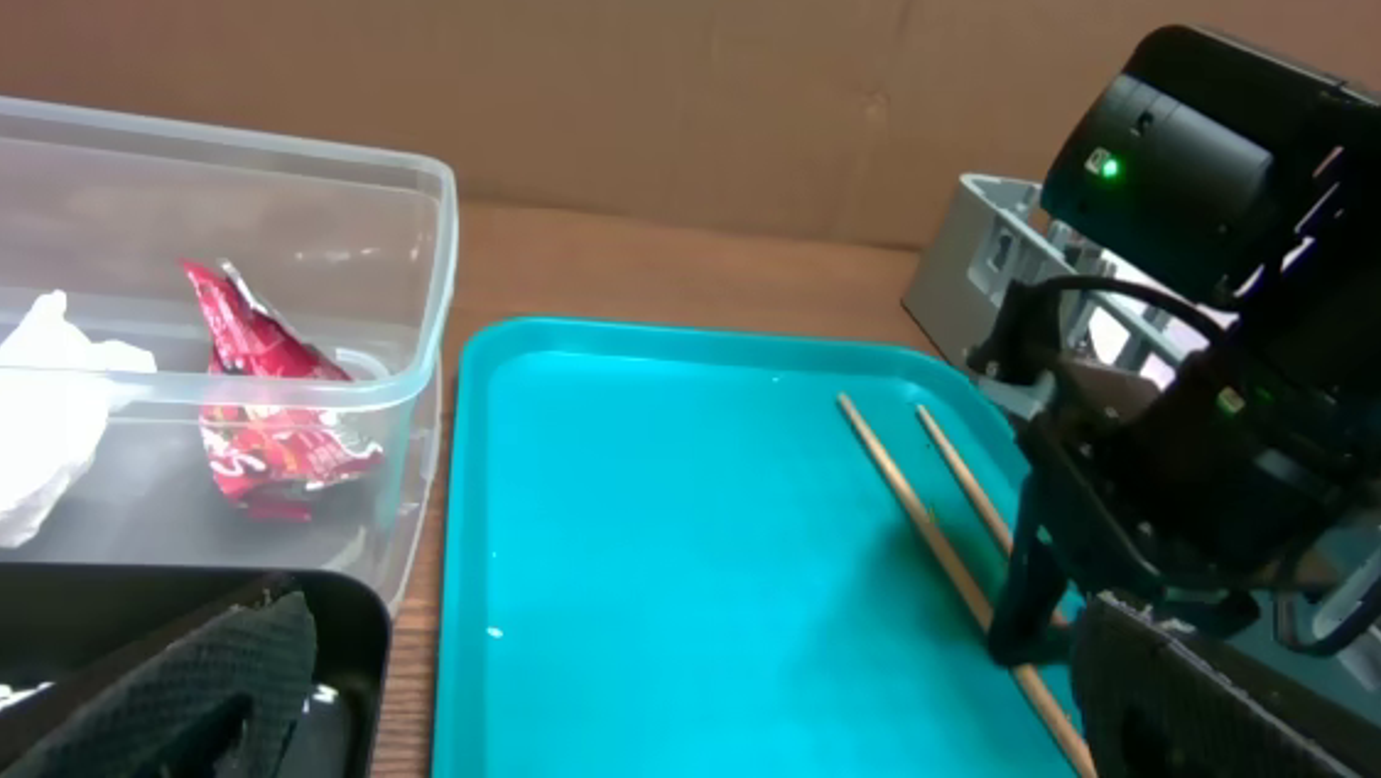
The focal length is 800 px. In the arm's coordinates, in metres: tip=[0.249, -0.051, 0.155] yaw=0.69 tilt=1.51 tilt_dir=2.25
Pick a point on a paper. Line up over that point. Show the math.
Paper: at (3, 423)
Spot straight below the gripper: below the image
Error right in the image: about -0.168 m
Error up in the image: about 0.105 m
Image right, in the arm's axes = (cos(yaw), sin(yaw)) = (cos(0.69), sin(0.69)) = (0.771, 0.637)
Image up, in the arm's axes = (-sin(yaw), cos(yaw)) = (-0.637, 0.771)
Move = error right * image right + error up * image up = -0.168 * (0.771, 0.637) + 0.105 * (-0.637, 0.771) = (-0.196, -0.026) m
New position = tip + move = (0.249, -0.051) + (-0.196, -0.026) = (0.053, -0.077) m
Length of the move = sqrt((-0.196)^2 + (-0.026)^2) = 0.198 m
Lined up before the move (within 0.02 m)? 0.198 >= 0.02, so no
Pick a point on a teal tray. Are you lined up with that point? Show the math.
Teal tray: at (707, 622)
Spot straight below the gripper: below the image
Error right in the image: about 0.044 m
Error up in the image: about 0.146 m
Image right, in the arm's axes = (cos(yaw), sin(yaw)) = (cos(0.69), sin(0.69)) = (0.771, 0.637)
Image up, in the arm's axes = (-sin(yaw), cos(yaw)) = (-0.637, 0.771)
Move = error right * image right + error up * image up = 0.044 * (0.771, 0.637) + 0.146 * (-0.637, 0.771) = (-0.059, 0.141) m
New position = tip + move = (0.249, -0.051) + (-0.059, 0.141) = (0.190, 0.090) m
Length of the move = sqrt((-0.059)^2 + 0.141^2) = 0.153 m
Lined up (within 0.02 m)? 0.153 >= 0.02, so no
